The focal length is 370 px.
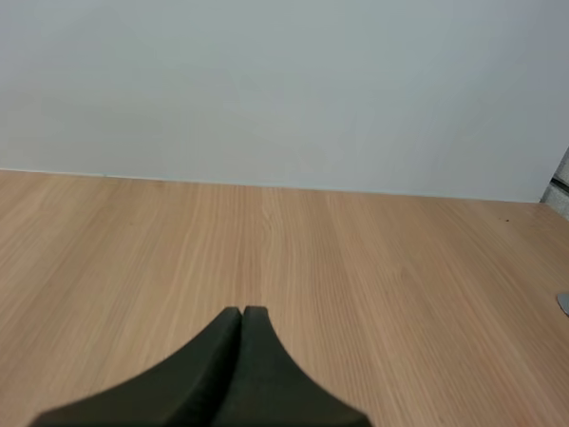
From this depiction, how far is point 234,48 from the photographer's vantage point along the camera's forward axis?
0.40 meters

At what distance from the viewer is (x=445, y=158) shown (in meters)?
0.49

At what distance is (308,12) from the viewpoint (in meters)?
0.39

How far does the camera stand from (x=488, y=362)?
28.3 centimetres

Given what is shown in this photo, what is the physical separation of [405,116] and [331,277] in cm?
23.3

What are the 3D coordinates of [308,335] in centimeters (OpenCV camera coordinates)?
(1.9, 9.6, 28.9)

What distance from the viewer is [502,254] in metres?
0.41

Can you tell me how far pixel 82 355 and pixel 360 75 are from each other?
385 millimetres

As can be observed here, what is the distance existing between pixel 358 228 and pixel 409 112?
0.16 m

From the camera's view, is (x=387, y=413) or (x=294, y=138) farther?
(x=294, y=138)

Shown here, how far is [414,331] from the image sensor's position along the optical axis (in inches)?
11.97

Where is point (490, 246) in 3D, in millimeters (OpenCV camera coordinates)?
(241, 39, 426)

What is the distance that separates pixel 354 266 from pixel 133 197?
269mm

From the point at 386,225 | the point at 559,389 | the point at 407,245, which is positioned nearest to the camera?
the point at 559,389

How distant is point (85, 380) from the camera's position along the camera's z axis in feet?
0.78

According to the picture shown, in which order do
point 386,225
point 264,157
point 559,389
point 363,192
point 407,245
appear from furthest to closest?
1. point 363,192
2. point 264,157
3. point 386,225
4. point 407,245
5. point 559,389

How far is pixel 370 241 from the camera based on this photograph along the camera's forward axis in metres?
0.41

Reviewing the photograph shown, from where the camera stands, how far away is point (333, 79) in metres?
0.42

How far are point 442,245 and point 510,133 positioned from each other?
0.19m

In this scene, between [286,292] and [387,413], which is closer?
[387,413]

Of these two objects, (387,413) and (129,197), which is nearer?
(387,413)

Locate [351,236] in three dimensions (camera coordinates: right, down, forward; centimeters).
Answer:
(7.6, 2.6, 41.4)

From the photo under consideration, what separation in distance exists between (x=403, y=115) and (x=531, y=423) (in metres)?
0.34
